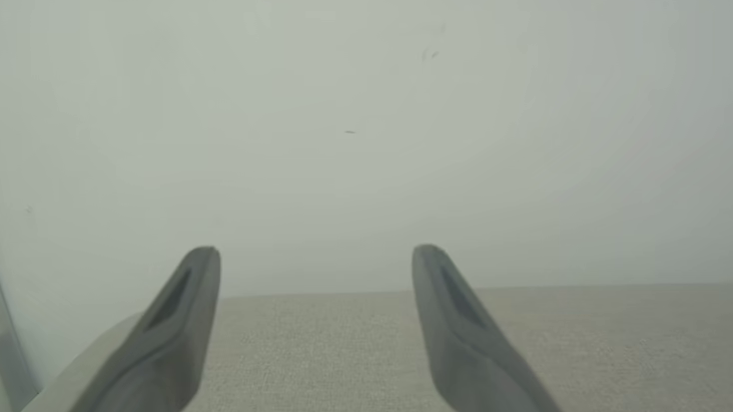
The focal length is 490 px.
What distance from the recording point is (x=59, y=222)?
2.394 ft

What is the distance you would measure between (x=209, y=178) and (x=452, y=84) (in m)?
0.357

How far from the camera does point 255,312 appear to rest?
0.518m

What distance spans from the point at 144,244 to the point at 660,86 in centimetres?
74.0

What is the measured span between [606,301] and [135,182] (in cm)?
62.4

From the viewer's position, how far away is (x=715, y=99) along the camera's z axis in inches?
24.91

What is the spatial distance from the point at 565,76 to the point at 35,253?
2.700ft

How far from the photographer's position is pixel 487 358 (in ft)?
0.248

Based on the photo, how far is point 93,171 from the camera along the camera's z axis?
699 millimetres

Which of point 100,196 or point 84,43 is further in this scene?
point 100,196

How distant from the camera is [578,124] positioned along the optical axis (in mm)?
648

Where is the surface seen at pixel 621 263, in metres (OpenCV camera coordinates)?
(0.355, 0.080, 0.700)

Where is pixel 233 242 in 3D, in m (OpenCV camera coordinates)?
(-0.197, 0.054, 0.718)

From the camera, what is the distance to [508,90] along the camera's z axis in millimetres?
639

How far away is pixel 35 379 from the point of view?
0.826m

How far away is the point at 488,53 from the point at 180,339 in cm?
61.7

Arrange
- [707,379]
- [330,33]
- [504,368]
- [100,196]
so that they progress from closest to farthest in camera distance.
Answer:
[504,368] → [707,379] → [330,33] → [100,196]

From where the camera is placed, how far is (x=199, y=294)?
0.086 metres

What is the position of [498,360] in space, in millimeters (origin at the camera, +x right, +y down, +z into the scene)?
(20, 24, 75)

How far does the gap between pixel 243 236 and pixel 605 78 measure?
526mm

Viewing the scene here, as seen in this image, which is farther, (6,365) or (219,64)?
(6,365)

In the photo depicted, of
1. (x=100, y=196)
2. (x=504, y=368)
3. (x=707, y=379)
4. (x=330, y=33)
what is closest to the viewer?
(x=504, y=368)

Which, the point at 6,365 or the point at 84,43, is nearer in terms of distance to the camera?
the point at 84,43
